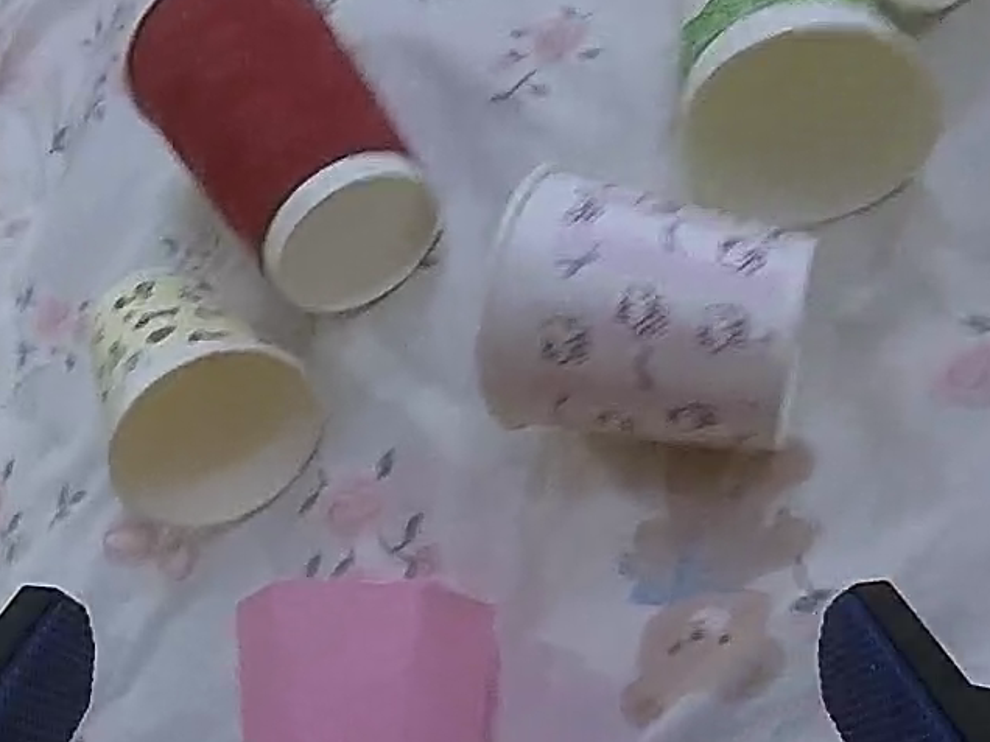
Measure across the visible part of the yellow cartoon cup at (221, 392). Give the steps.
True span ~ 6.4 cm
Edges: (105, 410), (309, 380)
Span in pixels = sqrt((309 - 105)**2 + (410 - 380)**2) = 206 px
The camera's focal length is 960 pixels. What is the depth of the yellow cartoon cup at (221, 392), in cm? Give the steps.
Depth = focal length * true span / span in pixels = 960 * 6.4 / 206 = 29.8 cm
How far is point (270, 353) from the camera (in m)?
0.286
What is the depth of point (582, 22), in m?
0.336
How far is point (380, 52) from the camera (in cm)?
38.1
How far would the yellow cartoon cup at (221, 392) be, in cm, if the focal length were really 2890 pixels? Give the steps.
Depth = focal length * true span / span in pixels = 2890 * 6.4 / 206 = 89.8 cm
